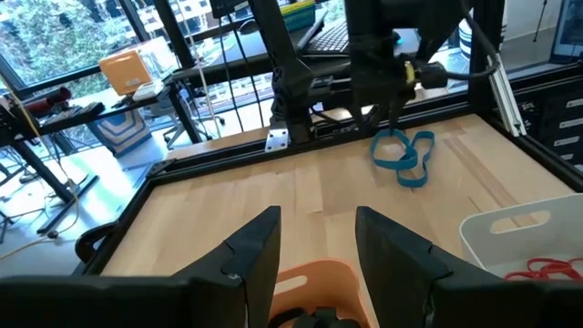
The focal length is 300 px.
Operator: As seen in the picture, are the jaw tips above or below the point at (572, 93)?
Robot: The jaw tips appear below the point at (572, 93) in the picture.
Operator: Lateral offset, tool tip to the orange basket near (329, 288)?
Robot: Just about 1.0 inches right.
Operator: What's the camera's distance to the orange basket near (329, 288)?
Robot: Looks like 11.9 inches.
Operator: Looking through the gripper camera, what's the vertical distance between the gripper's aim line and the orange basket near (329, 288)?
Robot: Move 6.5 inches down.
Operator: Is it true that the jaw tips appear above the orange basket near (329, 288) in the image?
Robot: Yes.
